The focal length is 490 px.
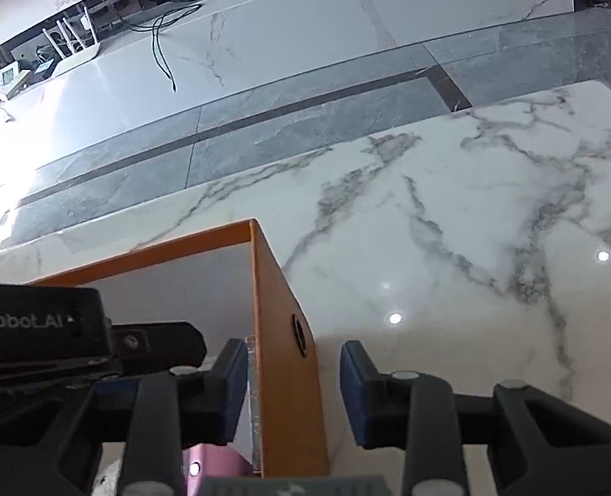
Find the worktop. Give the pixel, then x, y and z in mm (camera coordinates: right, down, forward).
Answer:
(500, 211), at (159, -29, 382)

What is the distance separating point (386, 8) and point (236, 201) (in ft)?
4.195

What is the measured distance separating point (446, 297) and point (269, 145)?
1081 millimetres

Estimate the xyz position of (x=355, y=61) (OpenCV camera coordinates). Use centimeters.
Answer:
(17.1, -62.9, 158.3)

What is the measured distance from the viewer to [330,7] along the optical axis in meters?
1.471

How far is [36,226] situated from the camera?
4.786ft

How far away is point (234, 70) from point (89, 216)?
684mm

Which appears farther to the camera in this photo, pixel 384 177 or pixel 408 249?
pixel 384 177

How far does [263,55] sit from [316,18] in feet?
0.717

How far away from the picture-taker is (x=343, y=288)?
1.227ft

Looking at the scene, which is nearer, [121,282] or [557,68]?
[121,282]

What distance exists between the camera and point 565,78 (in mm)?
1205

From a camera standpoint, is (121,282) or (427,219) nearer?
(121,282)

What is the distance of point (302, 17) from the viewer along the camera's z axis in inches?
58.55

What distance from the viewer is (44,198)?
5.126 ft

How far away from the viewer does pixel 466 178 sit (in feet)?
1.383

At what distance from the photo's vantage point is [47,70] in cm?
159.6

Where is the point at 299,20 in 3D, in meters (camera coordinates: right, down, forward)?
(-0.017, -0.739, 1.495)
